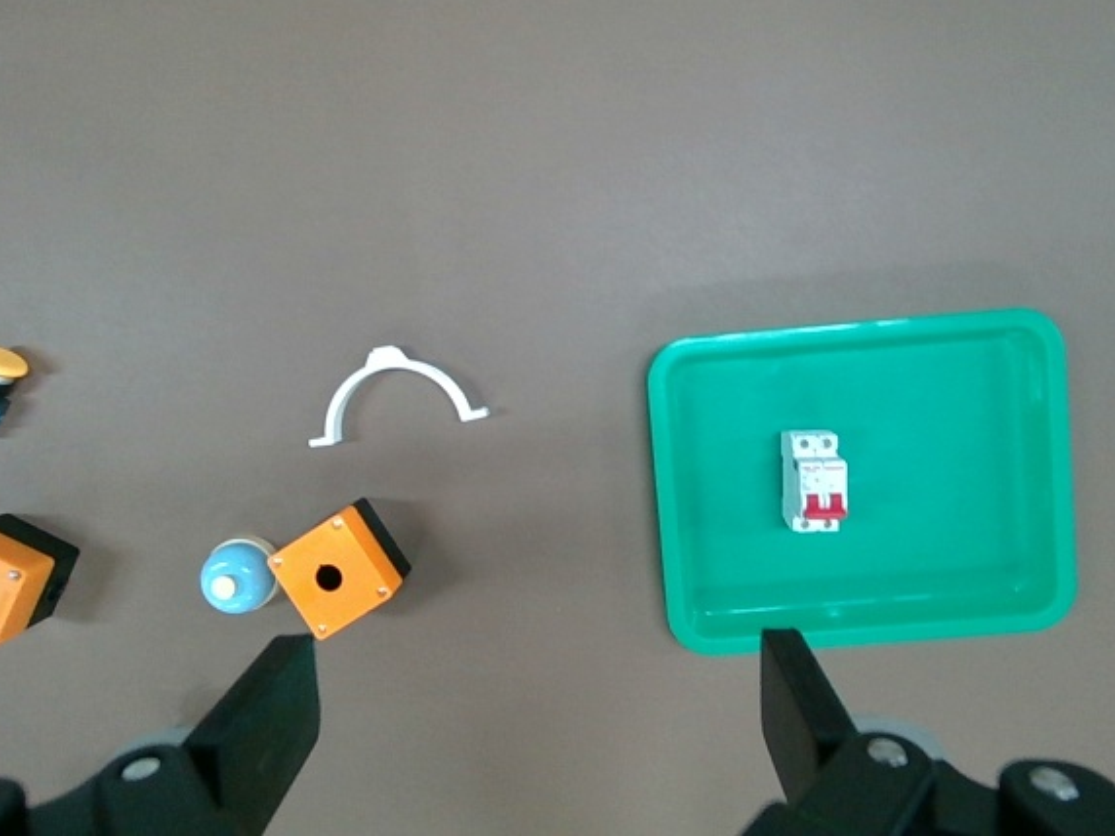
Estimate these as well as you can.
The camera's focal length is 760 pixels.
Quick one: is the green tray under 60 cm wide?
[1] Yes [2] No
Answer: 1
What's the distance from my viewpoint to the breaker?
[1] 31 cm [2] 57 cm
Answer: 2
